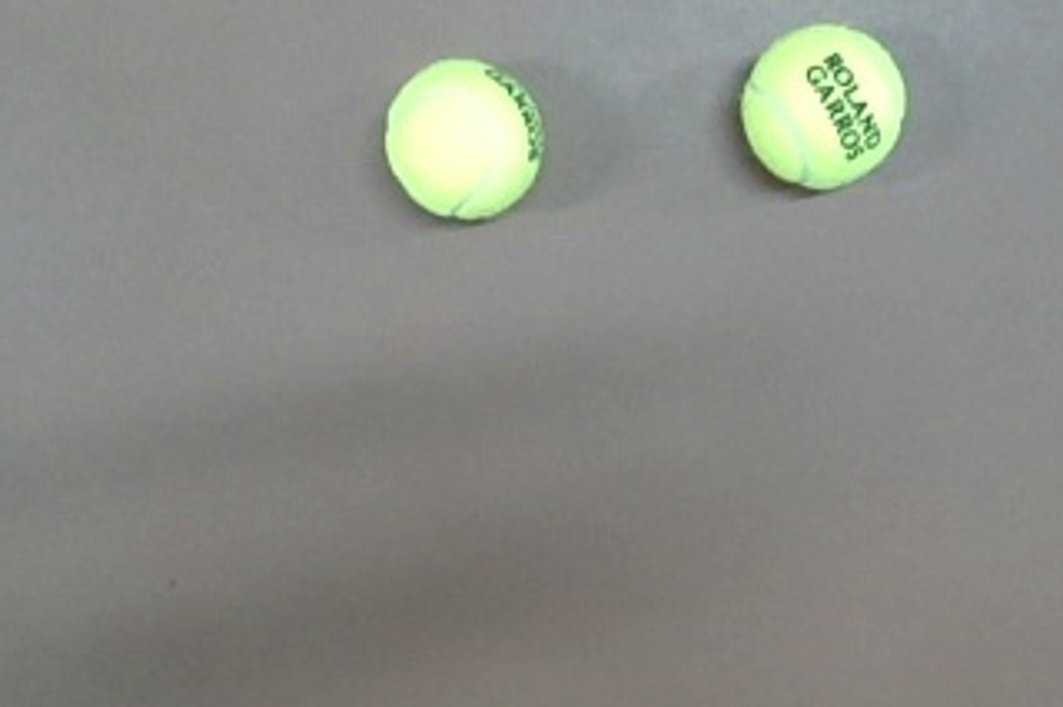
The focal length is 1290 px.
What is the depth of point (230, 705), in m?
0.647
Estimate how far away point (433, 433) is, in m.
0.617
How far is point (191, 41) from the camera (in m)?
0.583
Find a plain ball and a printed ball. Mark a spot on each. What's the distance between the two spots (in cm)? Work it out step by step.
Plain ball: at (466, 141), depth ≈ 53.1 cm
Printed ball: at (828, 104), depth ≈ 52.9 cm
Difference across the image ≈ 15.0 cm
Depth difference = 53.1 − 52.9 = 0.2 cm
Straight-line distance = √(difference across the image² + depth difference²) = √(15.0² + 0.2²) = 15.0 cm
